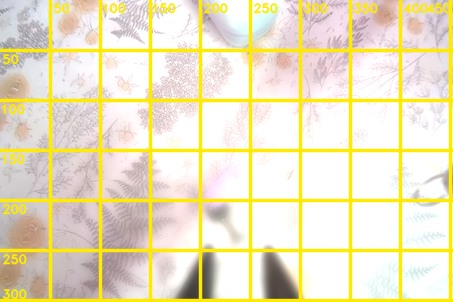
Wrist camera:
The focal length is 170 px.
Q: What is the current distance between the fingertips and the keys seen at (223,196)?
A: 104 millimetres.
